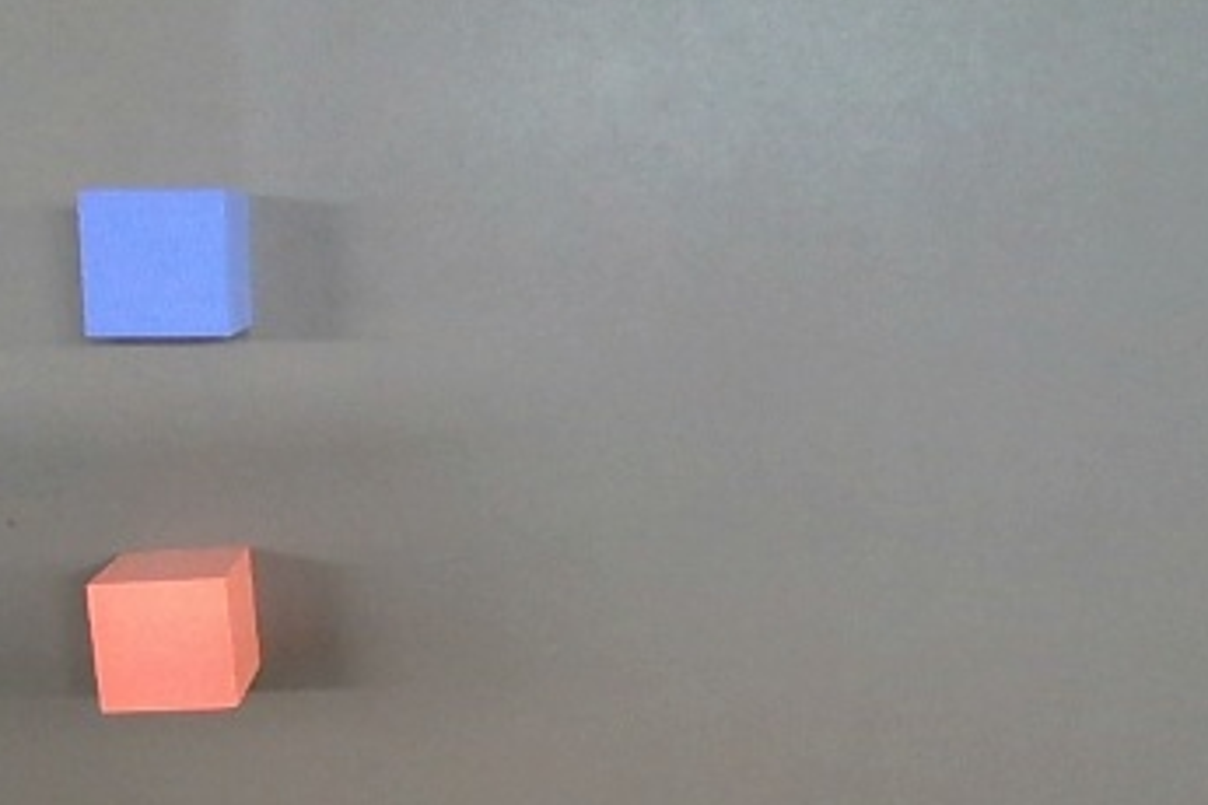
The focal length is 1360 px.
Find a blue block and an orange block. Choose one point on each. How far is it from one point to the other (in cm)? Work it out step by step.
Blue block: at (162, 250), depth ~ 56.2 cm
Orange block: at (169, 610), depth ~ 59.5 cm
Gap in the image plane ~ 15.2 cm
Depth gap = 59.5 - 56.2 = 3.3 cm
Straight-line distance = sqrt(gap in the image plane**2 + depth gap**2) = sqrt(15.2**2 + 3.3**2) = 15.6 cm
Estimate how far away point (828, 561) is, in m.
0.66
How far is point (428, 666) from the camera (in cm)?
66.8
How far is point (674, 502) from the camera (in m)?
0.65
